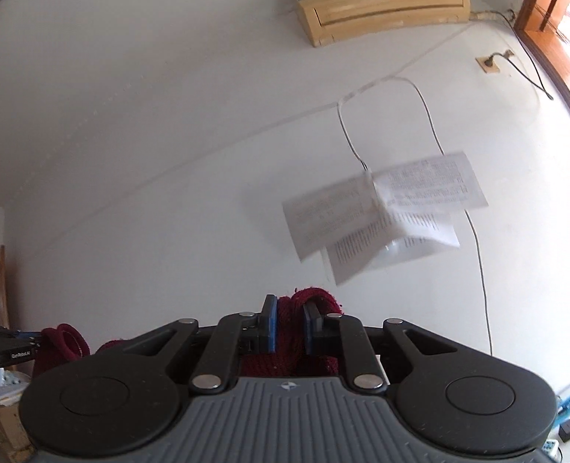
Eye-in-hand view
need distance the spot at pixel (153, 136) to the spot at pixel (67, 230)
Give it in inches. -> They're about 27.2 inches apart.
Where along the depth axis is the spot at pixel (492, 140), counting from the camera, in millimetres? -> Maybe 713 millimetres.
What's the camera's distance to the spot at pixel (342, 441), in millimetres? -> About 39 millimetres.
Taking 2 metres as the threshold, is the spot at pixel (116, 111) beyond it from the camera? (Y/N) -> N
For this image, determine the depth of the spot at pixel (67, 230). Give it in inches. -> It's about 43.6 inches away.
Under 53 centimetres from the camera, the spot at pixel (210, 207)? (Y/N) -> N
